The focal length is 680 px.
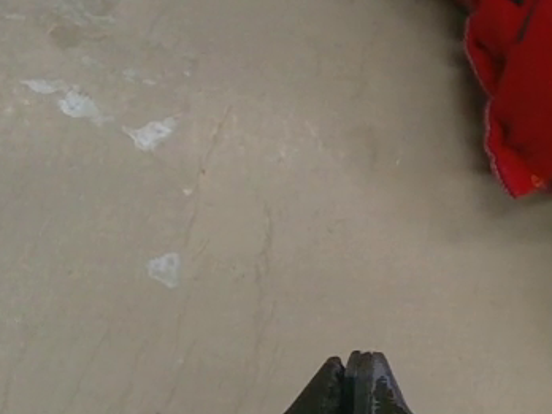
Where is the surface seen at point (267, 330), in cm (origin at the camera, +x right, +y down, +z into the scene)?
(-0.3, 6.5, 35.8)

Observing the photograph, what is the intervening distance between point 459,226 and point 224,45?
0.559 ft

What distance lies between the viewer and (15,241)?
0.336m

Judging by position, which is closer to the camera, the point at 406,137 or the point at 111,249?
the point at 111,249

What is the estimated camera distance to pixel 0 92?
1.150 ft

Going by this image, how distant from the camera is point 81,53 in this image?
366 mm

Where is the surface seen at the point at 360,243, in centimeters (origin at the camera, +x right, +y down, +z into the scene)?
(4.9, 2.1, 38.3)

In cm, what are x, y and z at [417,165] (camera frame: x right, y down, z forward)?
(8.6, -2.5, 40.5)

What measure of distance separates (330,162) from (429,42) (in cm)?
10.9

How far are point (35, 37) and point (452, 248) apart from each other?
248 millimetres

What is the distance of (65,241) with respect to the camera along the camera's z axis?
342 millimetres

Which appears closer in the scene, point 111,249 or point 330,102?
point 111,249

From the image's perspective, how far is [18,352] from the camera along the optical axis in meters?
0.326

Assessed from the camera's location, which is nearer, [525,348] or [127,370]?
[127,370]

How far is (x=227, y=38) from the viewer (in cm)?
39.0

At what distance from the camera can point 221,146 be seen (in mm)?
374

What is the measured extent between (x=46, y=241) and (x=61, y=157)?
41mm

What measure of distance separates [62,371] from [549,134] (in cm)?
26.5

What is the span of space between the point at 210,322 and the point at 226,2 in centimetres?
17.7

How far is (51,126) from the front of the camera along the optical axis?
353 mm

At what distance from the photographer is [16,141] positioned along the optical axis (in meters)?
0.347
